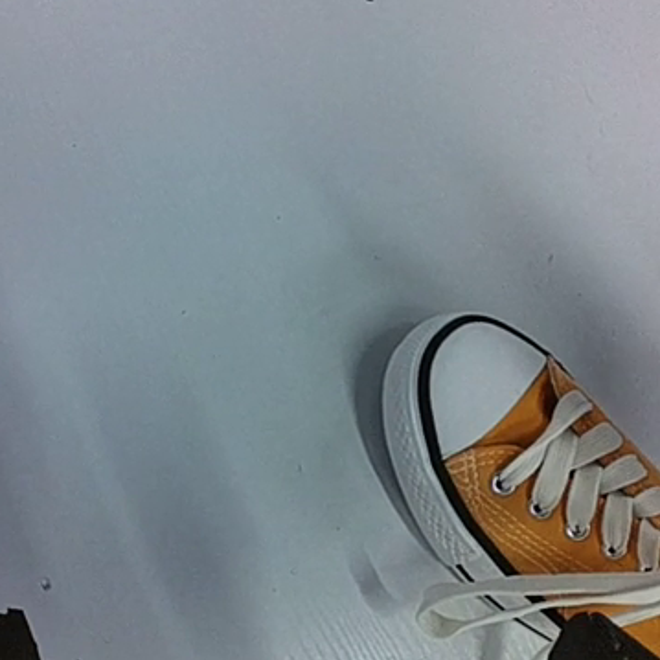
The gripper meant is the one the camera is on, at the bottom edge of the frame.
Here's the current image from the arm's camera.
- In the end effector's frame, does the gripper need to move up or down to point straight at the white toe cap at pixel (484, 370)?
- down
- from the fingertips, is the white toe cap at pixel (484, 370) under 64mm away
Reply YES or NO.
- NO
